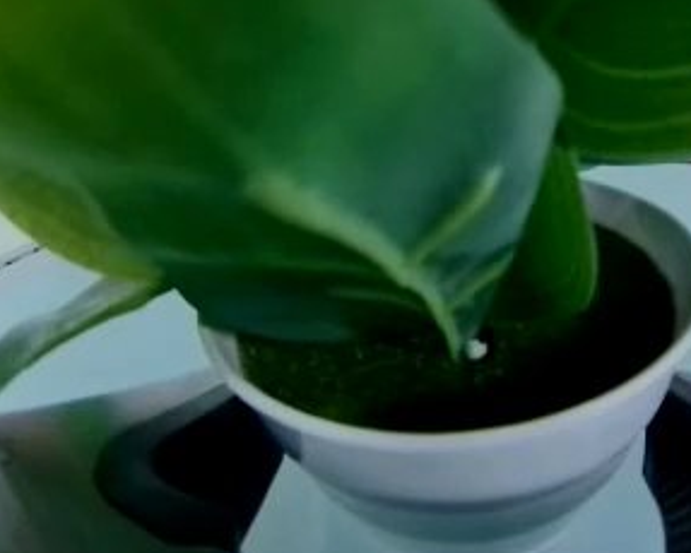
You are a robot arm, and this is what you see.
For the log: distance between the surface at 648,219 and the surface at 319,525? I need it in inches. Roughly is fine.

The distance is about 6 in.

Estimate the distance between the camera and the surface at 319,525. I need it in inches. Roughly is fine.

That's 5 in.

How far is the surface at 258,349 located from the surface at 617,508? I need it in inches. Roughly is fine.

Around 5 in.

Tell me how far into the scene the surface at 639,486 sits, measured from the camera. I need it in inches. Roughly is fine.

It's 4 in away.

